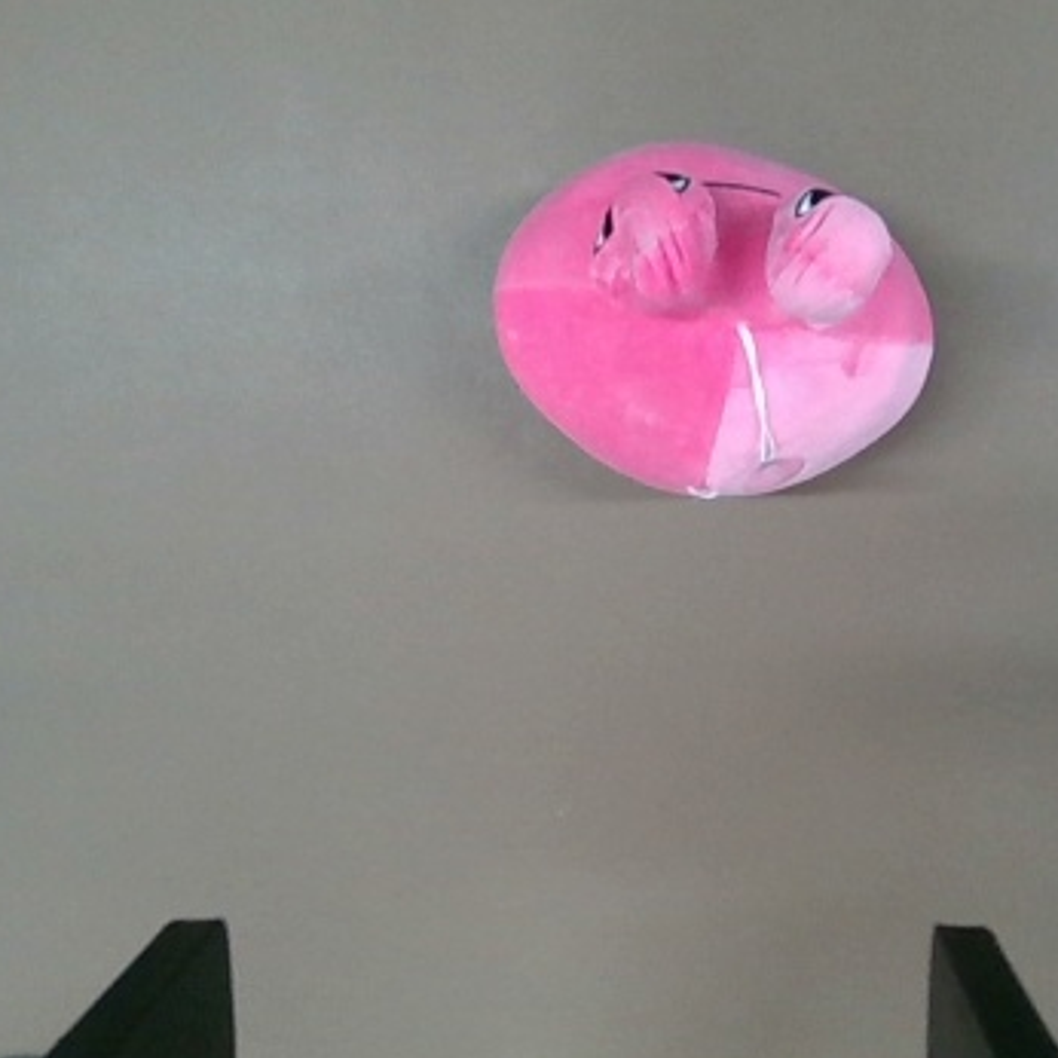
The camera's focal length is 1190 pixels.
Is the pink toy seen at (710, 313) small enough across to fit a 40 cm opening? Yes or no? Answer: yes
